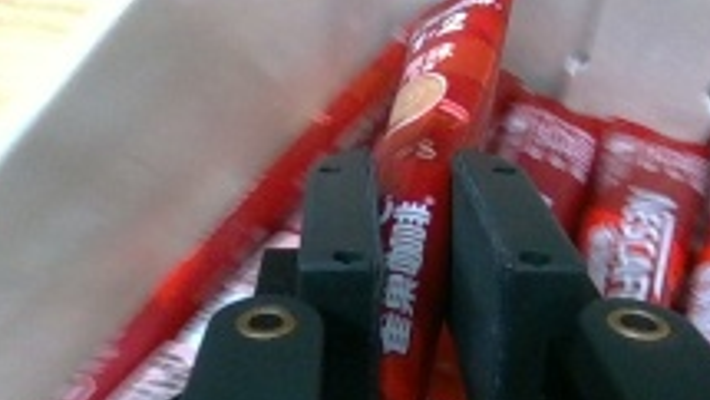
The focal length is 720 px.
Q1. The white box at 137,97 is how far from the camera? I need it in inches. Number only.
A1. 4.2

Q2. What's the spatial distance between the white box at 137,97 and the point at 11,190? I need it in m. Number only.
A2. 0.024

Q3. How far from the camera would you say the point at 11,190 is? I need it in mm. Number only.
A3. 92

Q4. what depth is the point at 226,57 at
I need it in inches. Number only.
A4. 4.9

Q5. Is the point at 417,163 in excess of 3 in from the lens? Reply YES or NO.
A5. YES.

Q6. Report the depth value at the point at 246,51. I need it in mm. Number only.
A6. 128

